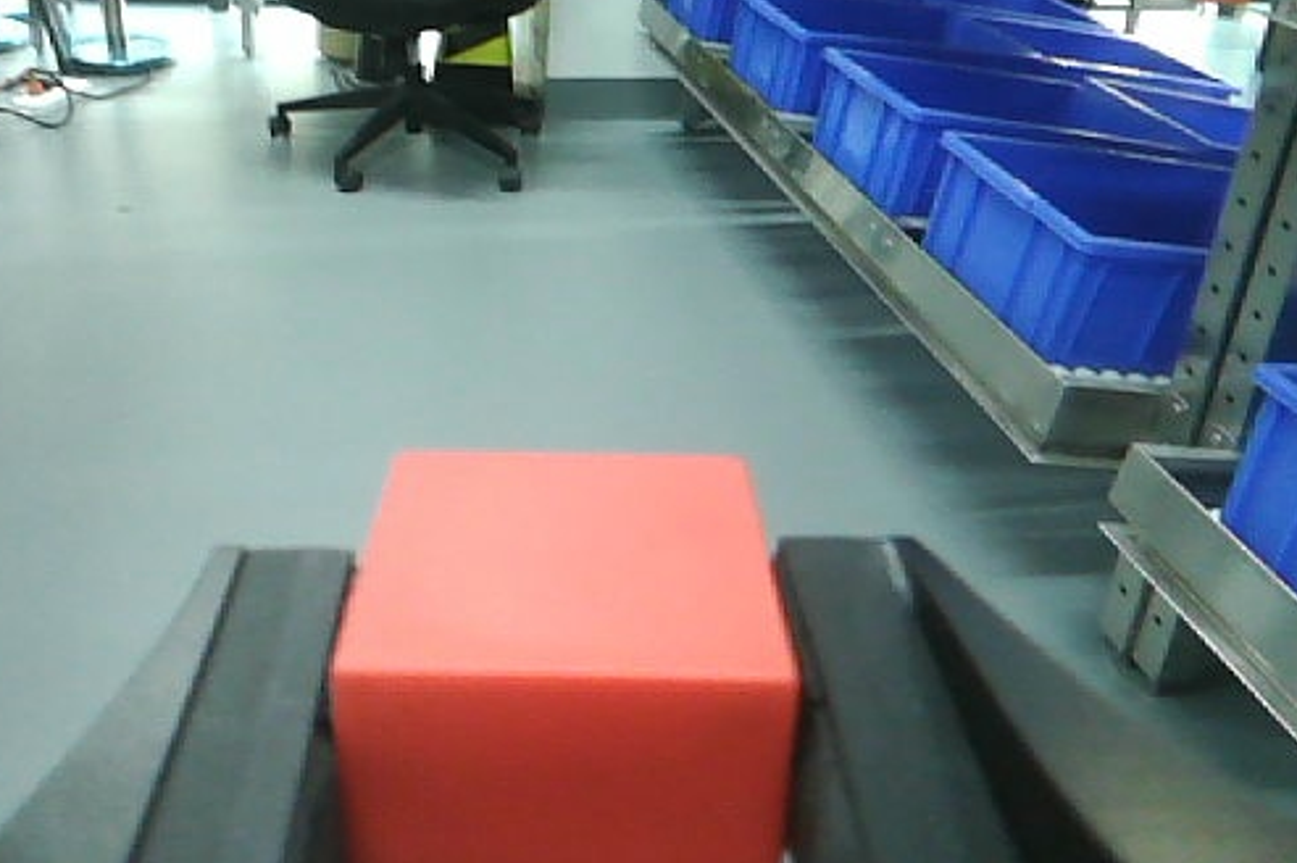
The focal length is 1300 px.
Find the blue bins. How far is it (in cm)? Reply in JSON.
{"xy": [1064, 227], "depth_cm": 144.1}
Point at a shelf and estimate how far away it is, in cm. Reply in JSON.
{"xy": [966, 359], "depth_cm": 157.5}
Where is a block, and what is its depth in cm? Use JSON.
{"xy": [566, 716], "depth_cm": 8.9}
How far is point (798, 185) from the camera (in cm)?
210.3
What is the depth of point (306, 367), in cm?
212.6
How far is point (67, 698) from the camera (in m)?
1.443
